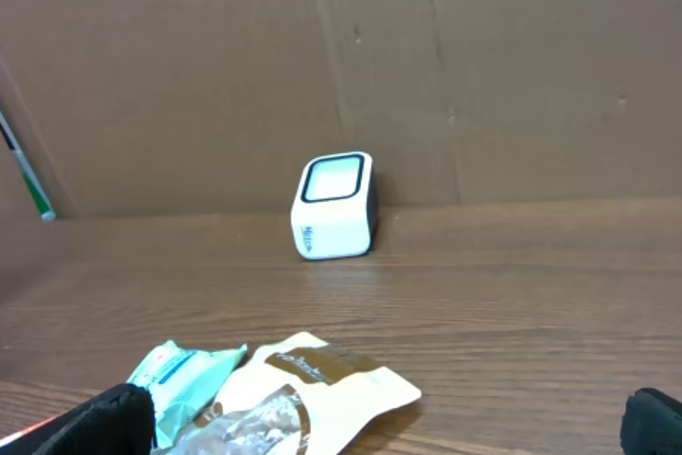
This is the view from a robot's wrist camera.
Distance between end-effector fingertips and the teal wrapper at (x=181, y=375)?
329 millimeters.
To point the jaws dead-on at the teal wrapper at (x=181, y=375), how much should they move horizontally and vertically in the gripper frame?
Left 161 millimeters, down 184 millimeters.
